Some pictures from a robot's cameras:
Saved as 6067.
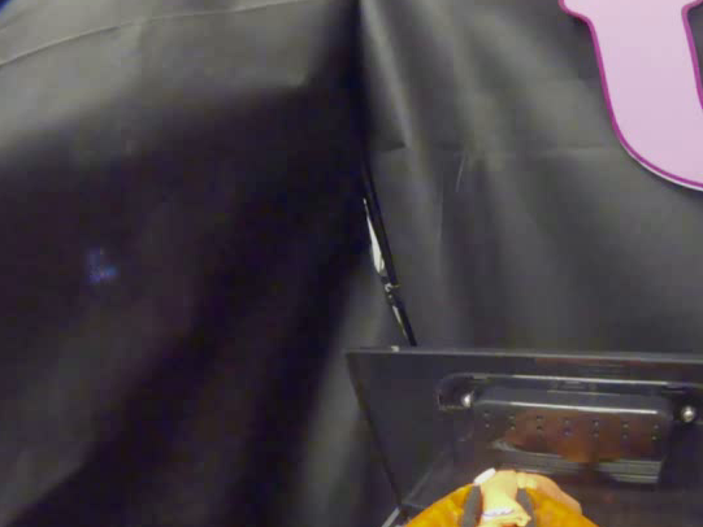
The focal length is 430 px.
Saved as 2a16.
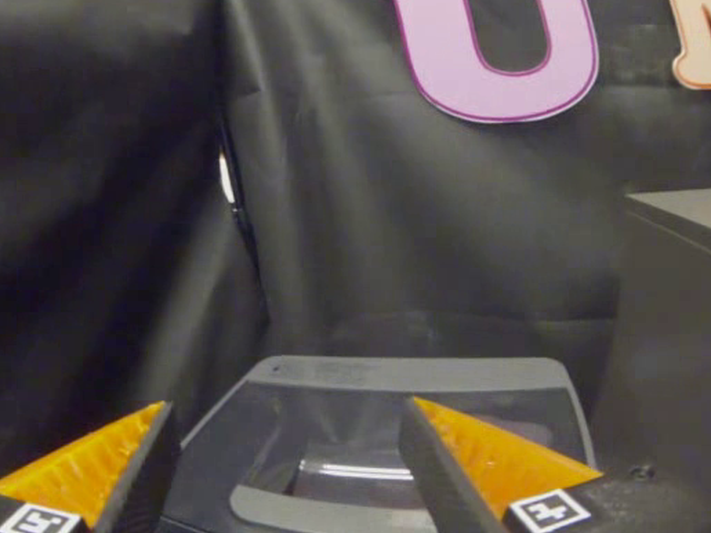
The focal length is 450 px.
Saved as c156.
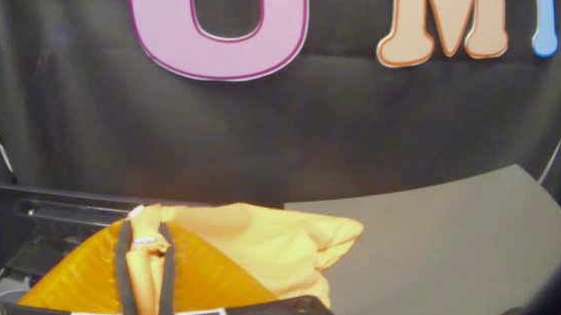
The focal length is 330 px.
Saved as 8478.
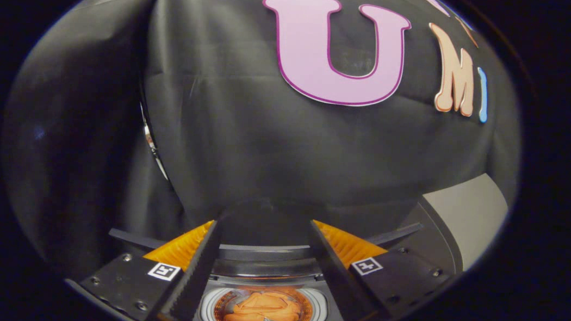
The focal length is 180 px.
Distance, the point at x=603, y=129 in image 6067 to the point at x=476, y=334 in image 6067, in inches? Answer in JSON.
{"result_in": 12.4}
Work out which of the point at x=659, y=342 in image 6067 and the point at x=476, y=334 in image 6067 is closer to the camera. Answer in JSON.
{"result": "point at x=659, y=342 in image 6067"}
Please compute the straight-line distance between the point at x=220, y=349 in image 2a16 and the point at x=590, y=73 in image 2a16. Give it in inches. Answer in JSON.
{"result_in": 21.3}
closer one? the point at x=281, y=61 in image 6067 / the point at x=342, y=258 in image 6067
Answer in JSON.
{"result": "point at x=281, y=61 in image 6067"}
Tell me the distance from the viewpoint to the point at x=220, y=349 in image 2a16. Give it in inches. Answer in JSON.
{"result_in": 20.4}
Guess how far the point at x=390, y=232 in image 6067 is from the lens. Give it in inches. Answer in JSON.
{"result_in": 18.6}
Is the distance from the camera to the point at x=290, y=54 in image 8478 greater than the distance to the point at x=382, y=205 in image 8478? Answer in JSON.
{"result": false}
